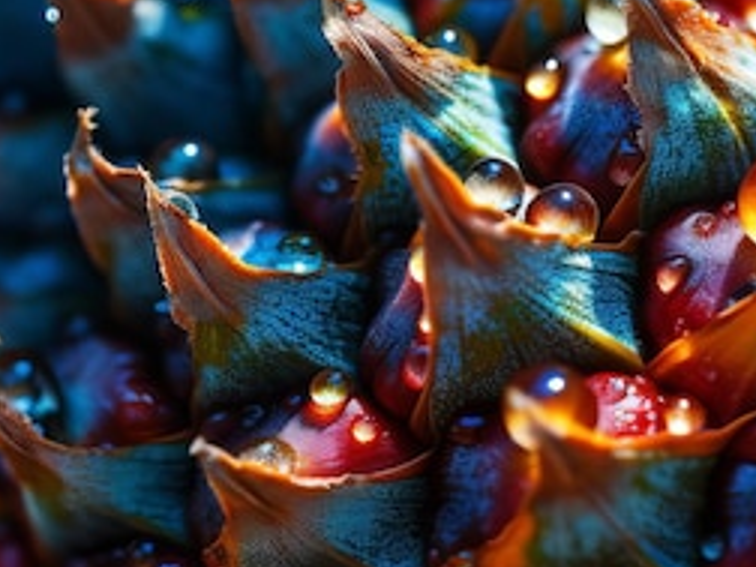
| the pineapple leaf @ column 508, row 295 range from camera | 6.1 inches |
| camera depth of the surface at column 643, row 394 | 6.1 inches |
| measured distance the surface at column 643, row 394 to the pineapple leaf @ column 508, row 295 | 0.3 inches |
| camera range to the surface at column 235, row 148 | 7.1 inches |
